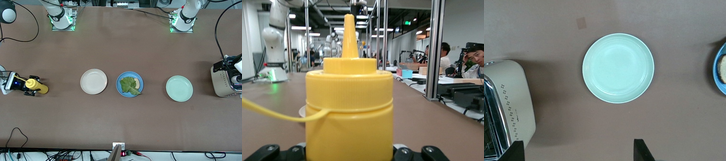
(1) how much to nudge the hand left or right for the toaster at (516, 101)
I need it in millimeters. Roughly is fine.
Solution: 169 mm left, approximately.
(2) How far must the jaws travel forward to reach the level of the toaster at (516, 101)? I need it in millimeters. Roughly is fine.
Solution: 270 mm or so.
